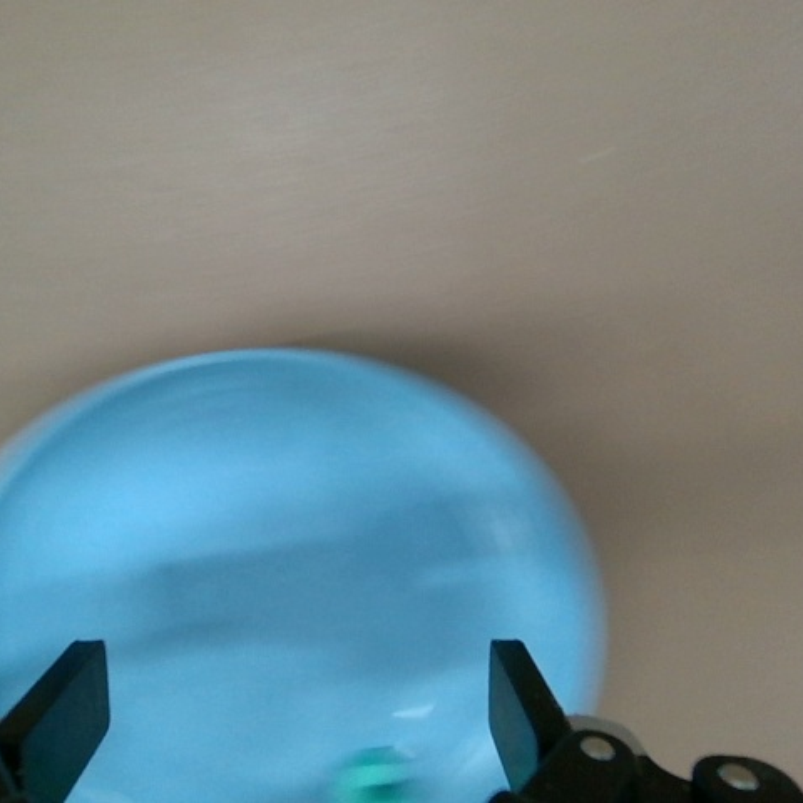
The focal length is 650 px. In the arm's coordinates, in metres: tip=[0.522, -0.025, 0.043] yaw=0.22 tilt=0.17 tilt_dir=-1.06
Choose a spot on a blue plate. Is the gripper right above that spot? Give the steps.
Blue plate: pixel (296, 539)
Going straight down, the gripper lands at: (302, 564)
Error right in the image ≈ -0.001 m
Error up in the image ≈ 0.009 m
Image right, in the arm's axes = (cos(yaw), sin(yaw)) = (cos(0.22), sin(0.22)) = (0.976, 0.218)
Image up, in the arm's axes = (-sin(yaw), cos(yaw)) = (-0.218, 0.976)
Move = error right × image right + error up × image up = -0.001 × (0.976, 0.218) + 0.009 × (-0.218, 0.976) = (-0.003, 0.009) m
Target = tip + move = (0.522, -0.025) + (-0.003, 0.009) = (0.519, -0.016) m
Length of the move = √((-0.003)² + 0.009²) = 0.009 m
Lined up (within 0.02 m)? 0.009 < 0.02, so yes
